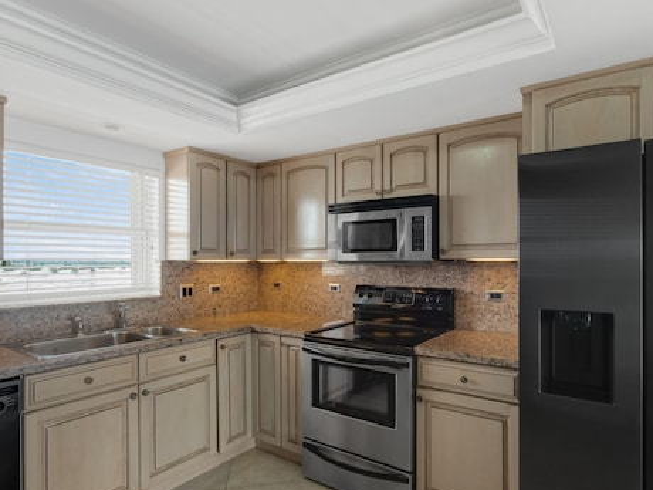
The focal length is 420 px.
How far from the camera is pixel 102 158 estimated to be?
9.81 feet

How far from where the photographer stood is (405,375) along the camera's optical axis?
2172 millimetres

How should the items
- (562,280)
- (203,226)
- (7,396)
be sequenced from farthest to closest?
(203,226), (7,396), (562,280)

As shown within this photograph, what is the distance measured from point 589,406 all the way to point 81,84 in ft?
8.26

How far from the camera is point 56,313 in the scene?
272 cm

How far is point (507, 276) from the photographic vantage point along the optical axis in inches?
98.3

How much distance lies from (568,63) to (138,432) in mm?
2815

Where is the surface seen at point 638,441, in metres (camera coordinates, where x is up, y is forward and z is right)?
(-0.66, 1.28, 1.04)

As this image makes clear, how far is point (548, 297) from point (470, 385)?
723 mm

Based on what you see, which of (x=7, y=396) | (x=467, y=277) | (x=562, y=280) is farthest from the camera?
(x=467, y=277)

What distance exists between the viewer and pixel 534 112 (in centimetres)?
187

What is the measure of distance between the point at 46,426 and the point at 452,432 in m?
1.95

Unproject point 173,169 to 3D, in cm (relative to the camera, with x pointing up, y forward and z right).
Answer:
(55, 324, -111)

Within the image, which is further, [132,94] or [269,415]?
[269,415]

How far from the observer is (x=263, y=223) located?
357cm

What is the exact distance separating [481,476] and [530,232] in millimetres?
1268

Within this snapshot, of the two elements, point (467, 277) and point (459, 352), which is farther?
point (467, 277)

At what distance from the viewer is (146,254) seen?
10.7 ft

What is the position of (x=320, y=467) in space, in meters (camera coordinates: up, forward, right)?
(-1.37, 2.53, -0.03)

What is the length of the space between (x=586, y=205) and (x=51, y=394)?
2.45m

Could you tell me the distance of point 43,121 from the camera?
2.68 meters

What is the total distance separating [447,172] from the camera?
2.54 metres

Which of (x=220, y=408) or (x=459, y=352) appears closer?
(x=459, y=352)
